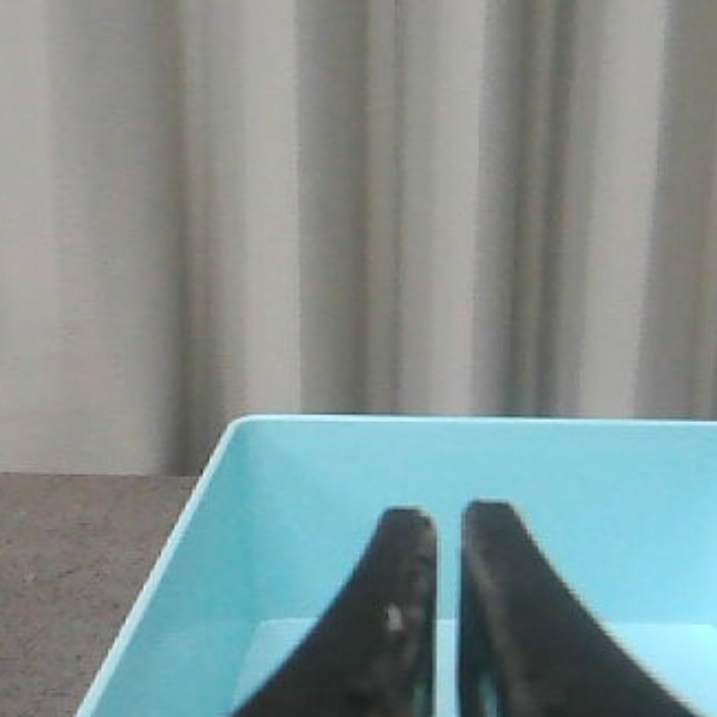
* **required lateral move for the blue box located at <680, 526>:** right
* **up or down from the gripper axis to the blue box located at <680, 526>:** down
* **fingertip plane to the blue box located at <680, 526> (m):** 0.34
